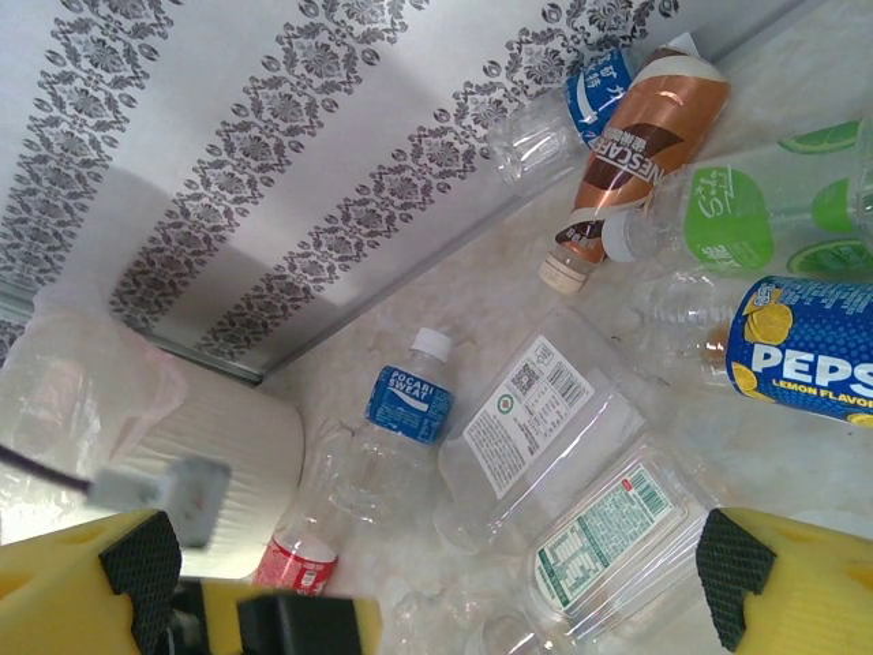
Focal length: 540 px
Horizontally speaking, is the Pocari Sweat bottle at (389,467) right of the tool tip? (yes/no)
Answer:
no
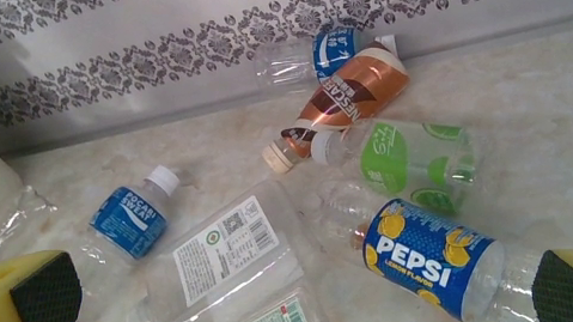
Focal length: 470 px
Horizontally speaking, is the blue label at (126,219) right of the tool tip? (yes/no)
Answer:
no
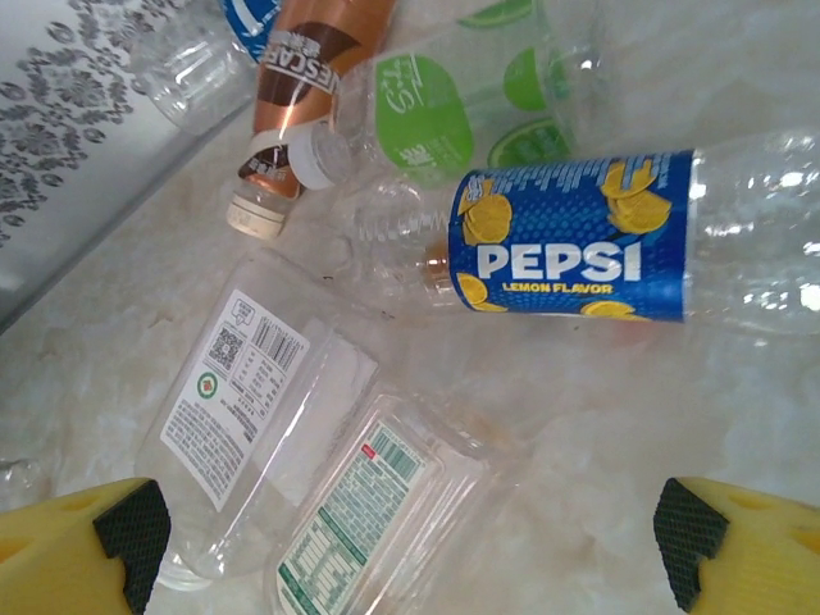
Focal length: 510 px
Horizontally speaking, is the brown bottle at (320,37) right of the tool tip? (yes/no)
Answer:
no
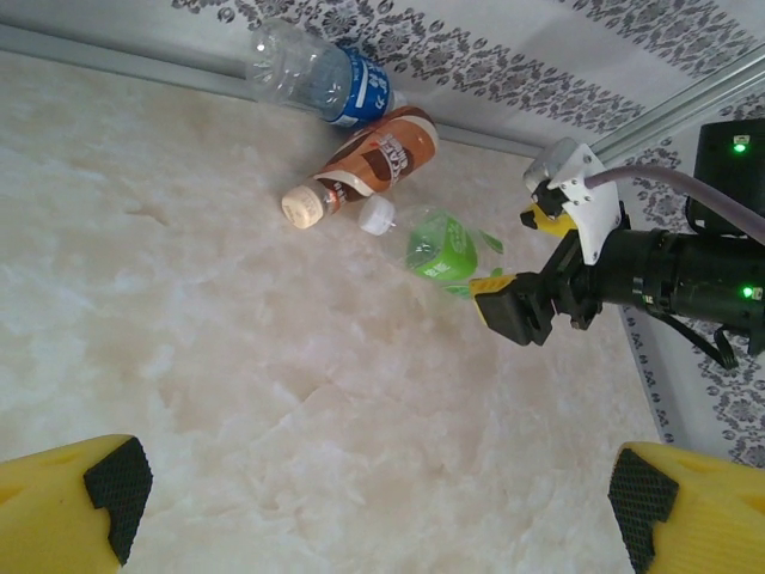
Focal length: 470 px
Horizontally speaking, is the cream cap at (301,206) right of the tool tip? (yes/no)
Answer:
no
